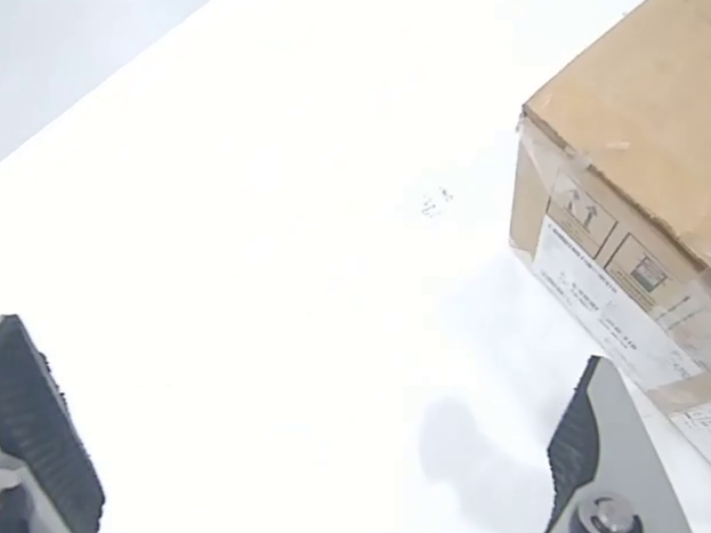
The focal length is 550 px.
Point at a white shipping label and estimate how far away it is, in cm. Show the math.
Position in the image: (621, 316)
Edge pixels: (538, 243), (673, 381)
Size in pixels = sqrt((673 - 538)^2 + (381 - 243)^2) = 193 px
Real size: about 10.1 cm
Distance = focal length * real size / size in pixels = 550 * 10.1 / 193 = 28.8 cm
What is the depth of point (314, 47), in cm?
44.0
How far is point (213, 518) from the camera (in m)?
0.396
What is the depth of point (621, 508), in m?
0.085
